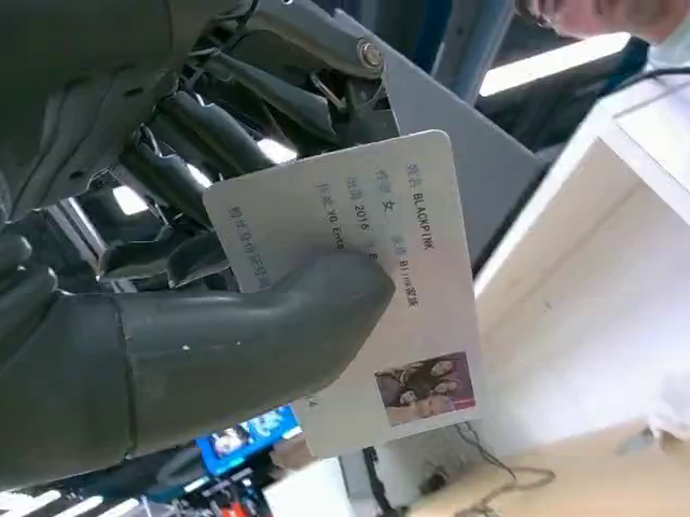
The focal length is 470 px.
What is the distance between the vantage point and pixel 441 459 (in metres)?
1.181

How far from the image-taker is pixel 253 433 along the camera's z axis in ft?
14.406

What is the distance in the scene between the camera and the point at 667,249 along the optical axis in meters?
0.497

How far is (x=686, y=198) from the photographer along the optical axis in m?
0.266

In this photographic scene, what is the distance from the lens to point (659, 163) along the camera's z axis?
0.274 metres

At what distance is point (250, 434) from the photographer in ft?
14.401

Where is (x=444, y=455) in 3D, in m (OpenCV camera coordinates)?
(0.259, 0.511, 1.184)

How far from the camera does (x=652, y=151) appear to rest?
0.912ft

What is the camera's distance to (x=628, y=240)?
20.98 inches

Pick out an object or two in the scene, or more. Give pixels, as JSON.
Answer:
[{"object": "card", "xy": [419, 312]}]

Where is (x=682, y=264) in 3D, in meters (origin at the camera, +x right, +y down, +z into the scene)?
(0.366, 0.006, 0.488)

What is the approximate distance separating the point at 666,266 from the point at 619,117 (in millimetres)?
298
